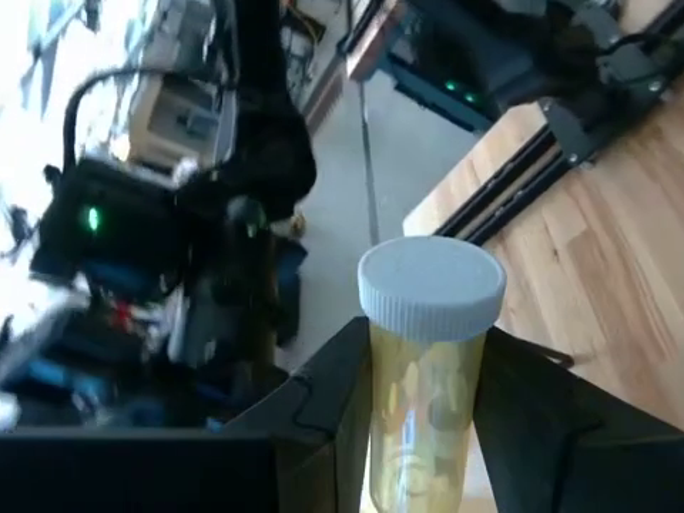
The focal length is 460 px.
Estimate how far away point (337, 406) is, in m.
0.064
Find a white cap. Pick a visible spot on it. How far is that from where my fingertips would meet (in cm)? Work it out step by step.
Where the fingertips would meet: pixel (427, 341), depth ≈ 11.0 cm
White cap: pixel (431, 278), depth ≈ 8.9 cm
Ahead = object depth - fingertip depth = 8.9 - 11.0 = -2.1 cm
Right of the fingertips ≈ -0.1 cm
Down from the fingertips ≈ -1.6 cm
Straight-line distance = √(ahead² + right² + down²) = √((-2.1)² + (-0.1)² + (-1.6)²) = 2.6 cm
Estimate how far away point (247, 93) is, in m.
0.250
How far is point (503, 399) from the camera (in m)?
0.080
